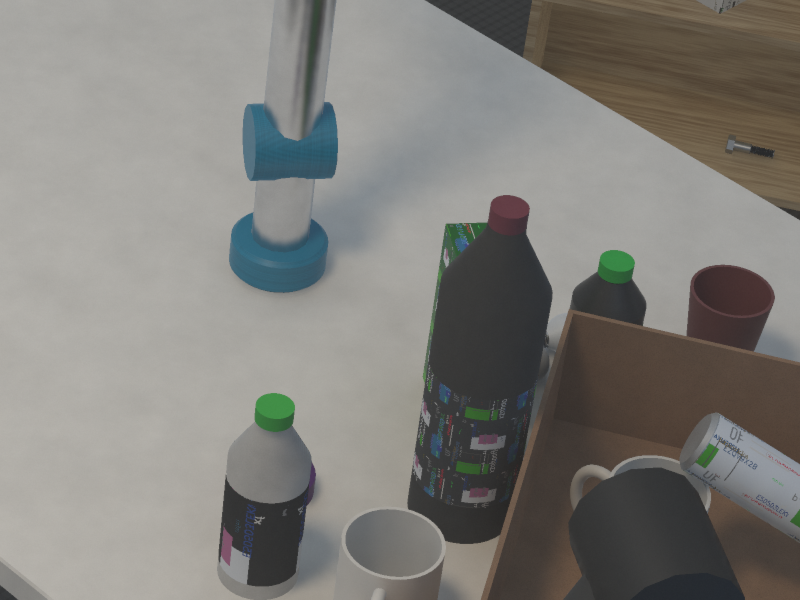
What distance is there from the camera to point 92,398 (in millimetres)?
2296

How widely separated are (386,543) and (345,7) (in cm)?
86.0

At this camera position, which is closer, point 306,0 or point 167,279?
point 306,0

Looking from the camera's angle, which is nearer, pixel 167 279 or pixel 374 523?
pixel 374 523

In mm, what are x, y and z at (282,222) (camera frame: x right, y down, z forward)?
(-105, -69, 2406)

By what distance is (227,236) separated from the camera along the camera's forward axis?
249.4 cm

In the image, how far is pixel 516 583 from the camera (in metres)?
2.172

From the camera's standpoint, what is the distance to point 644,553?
66.97 inches

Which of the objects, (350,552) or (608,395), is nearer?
(350,552)

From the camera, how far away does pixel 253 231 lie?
2.435m

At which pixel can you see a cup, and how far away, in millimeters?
(729, 306), 2397 millimeters

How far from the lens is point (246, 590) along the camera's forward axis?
6.969 feet

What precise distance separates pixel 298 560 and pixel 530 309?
0.275m

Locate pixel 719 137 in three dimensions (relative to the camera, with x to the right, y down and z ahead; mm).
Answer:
(489, -249, 4138)

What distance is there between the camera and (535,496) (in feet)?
7.401

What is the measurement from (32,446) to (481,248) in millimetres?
440

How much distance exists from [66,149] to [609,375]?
0.605 metres

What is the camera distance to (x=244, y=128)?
239.4 cm
